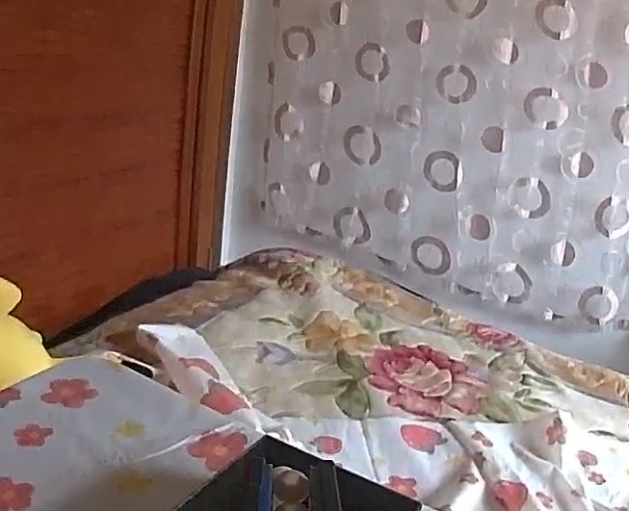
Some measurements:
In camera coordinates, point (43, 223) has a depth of 3.5 ft.
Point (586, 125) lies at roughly 6.1 ft from the camera.
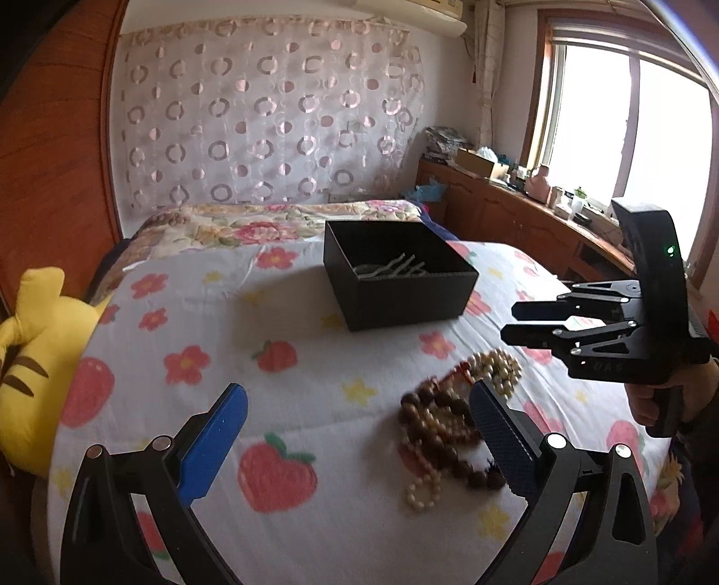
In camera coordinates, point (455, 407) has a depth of 0.6 ft.
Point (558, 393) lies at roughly 0.7 ft from the camera.
